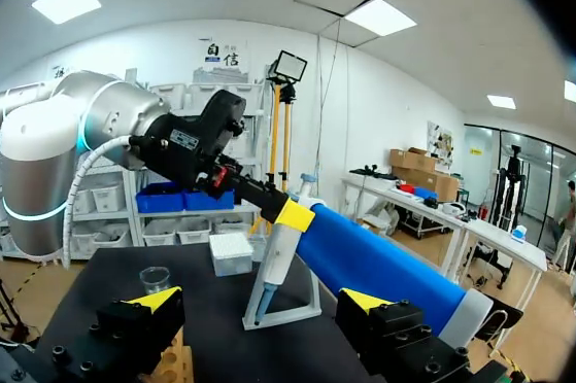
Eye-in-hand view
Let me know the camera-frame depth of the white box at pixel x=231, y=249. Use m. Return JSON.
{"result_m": 0.567}

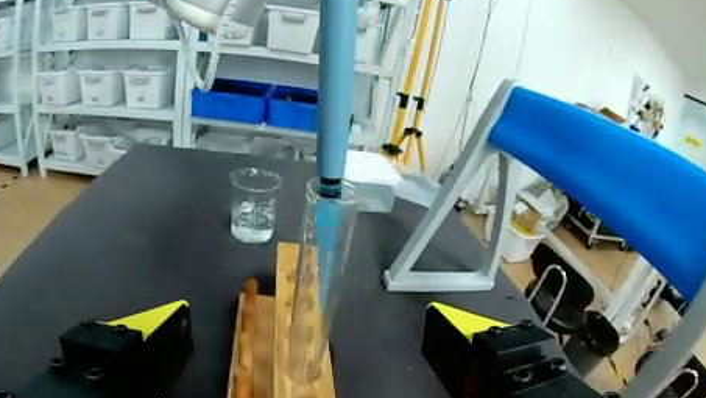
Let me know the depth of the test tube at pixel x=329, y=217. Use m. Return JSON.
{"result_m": 0.122}

